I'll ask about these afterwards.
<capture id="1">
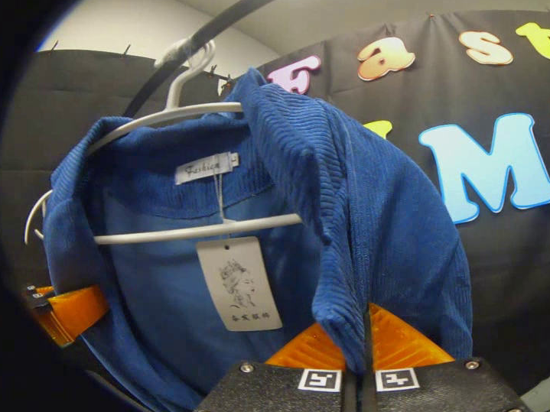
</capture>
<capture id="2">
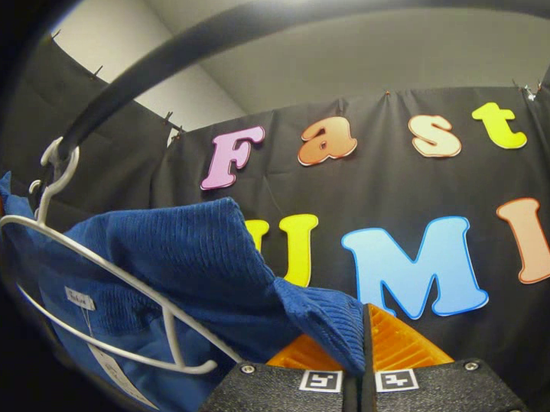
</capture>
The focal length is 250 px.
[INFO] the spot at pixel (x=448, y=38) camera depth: 1.261 metres
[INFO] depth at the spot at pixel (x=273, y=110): 1.145 metres
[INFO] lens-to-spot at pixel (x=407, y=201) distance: 0.615 metres
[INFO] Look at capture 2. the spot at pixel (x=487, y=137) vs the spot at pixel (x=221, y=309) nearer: The spot at pixel (x=221, y=309)
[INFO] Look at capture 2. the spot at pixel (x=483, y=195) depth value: 0.506 metres
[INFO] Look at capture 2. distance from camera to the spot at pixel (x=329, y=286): 0.605 metres
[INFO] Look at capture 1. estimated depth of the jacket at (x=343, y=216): 0.113 metres
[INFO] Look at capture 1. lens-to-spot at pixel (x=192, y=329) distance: 0.182 metres
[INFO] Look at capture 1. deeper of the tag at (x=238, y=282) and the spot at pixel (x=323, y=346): The tag at (x=238, y=282)
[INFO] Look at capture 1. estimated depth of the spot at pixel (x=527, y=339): 0.286 metres
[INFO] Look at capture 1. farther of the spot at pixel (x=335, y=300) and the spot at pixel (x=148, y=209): The spot at pixel (x=148, y=209)
